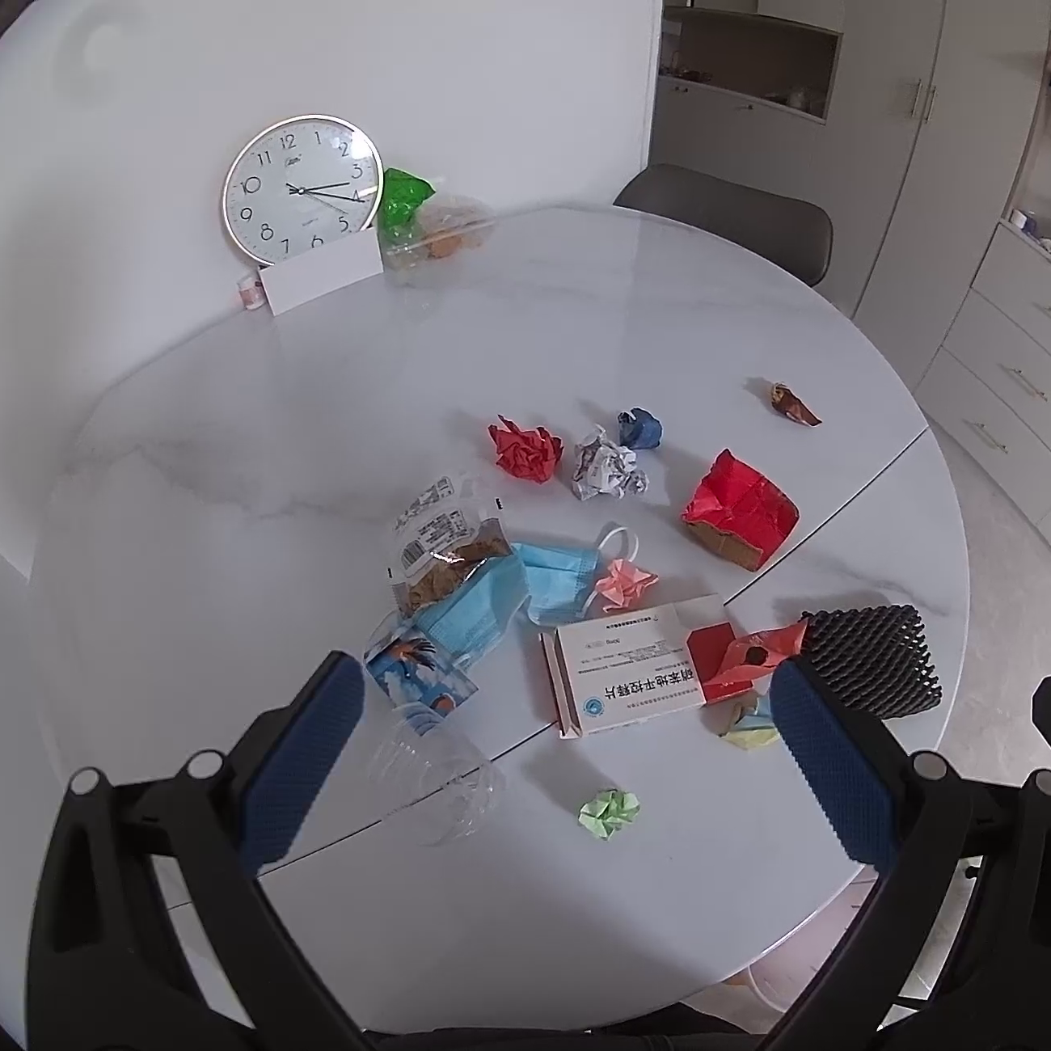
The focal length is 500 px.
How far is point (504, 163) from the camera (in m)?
0.748
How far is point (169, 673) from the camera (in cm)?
32.5
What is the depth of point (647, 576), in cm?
38.4
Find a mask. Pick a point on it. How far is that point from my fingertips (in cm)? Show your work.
Where the fingertips would meet: pixel (563, 656), depth ≈ 13.1 cm
Mask: pixel (473, 618), depth ≈ 35.6 cm
Forward = object depth - fingertip depth = 35.6 - 13.1 = 22.5 cm
Right of the fingertips ≈ -6.6 cm
Down from the fingertips ≈ 3.2 cm
Straight-line distance = sqrt(forward^2 + right^2 + down^2) = sqrt(22.5^2 + (-6.6)^2 + 3.2^2) = 23.7 cm
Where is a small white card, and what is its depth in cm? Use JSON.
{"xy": [347, 260], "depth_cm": 64.4}
